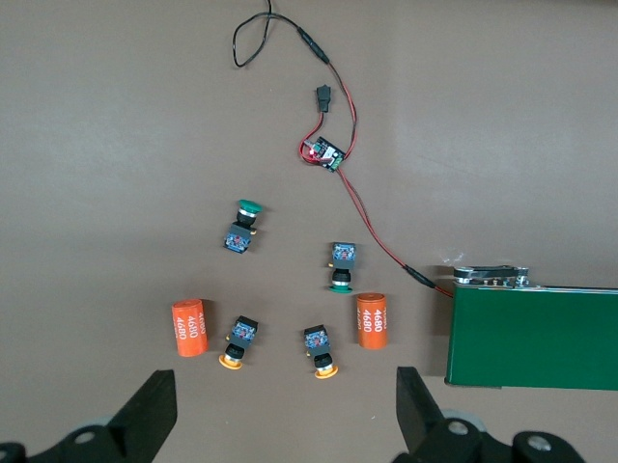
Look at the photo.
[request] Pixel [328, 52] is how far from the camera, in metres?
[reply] 0.567 m
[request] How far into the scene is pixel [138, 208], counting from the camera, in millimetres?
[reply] 598 mm
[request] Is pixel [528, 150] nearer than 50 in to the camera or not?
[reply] Yes
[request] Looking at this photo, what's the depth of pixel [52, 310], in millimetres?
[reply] 618 mm
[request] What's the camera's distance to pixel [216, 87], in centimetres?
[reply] 57.4 cm
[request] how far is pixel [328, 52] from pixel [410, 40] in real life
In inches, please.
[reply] 4.9 in
